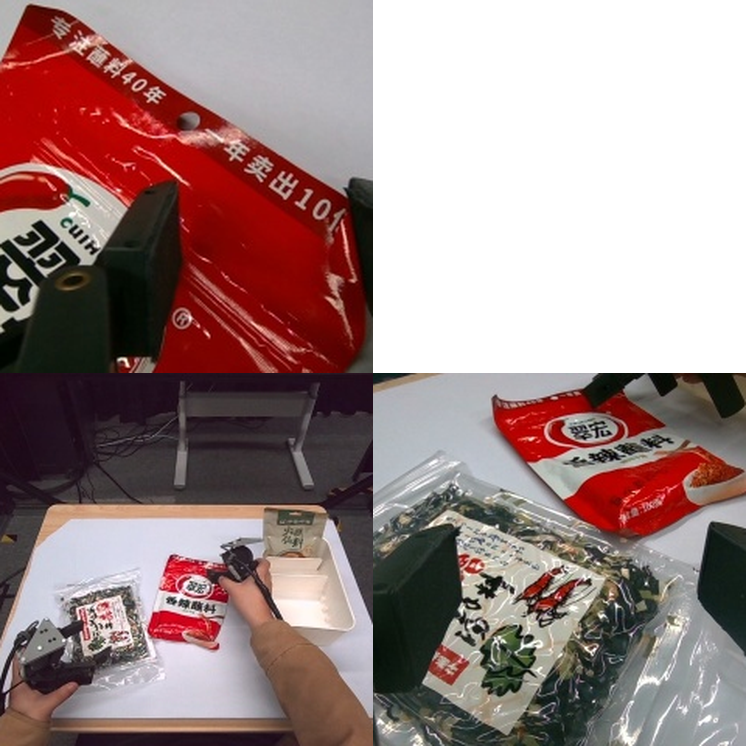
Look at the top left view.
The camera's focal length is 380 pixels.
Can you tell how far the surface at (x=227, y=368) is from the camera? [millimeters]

95 millimeters.

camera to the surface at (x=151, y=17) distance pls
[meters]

0.17 meters.

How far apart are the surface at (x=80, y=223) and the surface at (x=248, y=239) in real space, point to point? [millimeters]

52 millimeters.

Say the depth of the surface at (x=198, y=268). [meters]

0.11 meters.

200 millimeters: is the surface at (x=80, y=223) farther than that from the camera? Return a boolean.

False

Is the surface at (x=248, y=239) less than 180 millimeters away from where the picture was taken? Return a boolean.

True

